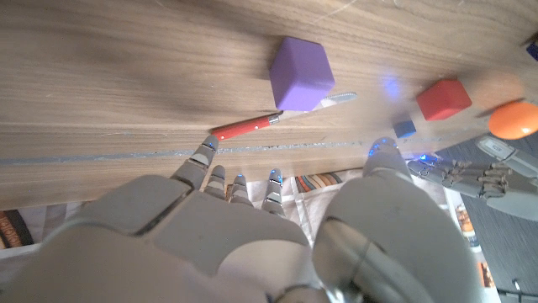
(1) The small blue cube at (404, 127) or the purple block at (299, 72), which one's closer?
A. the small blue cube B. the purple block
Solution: B. the purple block
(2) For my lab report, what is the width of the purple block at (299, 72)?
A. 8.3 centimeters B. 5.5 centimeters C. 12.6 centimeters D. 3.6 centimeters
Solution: B. 5.5 centimeters
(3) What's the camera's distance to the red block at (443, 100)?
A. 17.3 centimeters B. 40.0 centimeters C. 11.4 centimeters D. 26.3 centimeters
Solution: D. 26.3 centimeters
